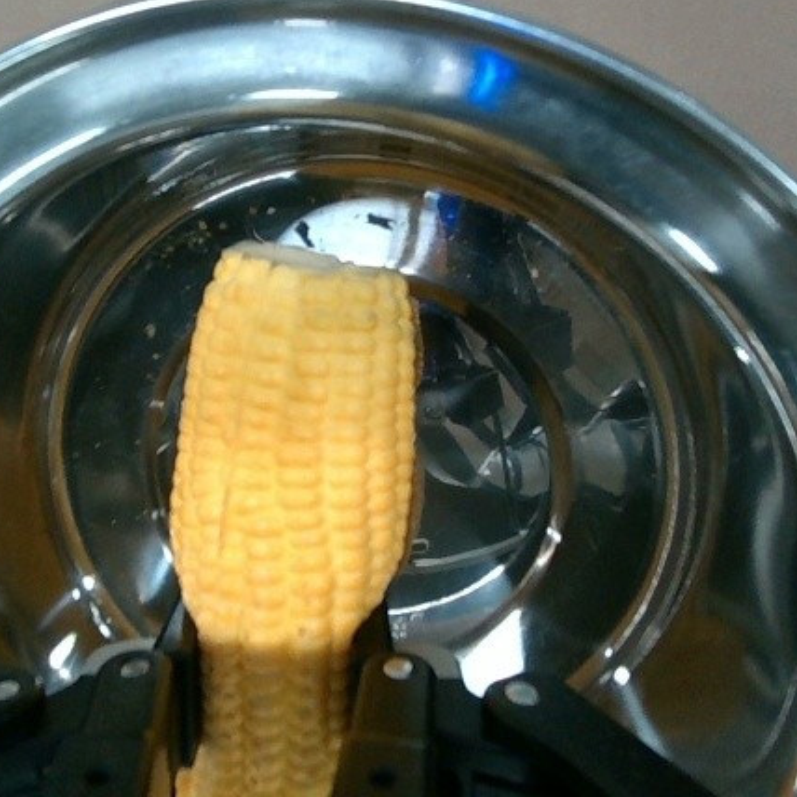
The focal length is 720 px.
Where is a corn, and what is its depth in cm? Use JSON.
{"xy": [297, 432], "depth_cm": 11.8}
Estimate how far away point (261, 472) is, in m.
0.12
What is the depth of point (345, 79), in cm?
12.5
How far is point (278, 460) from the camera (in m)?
0.12
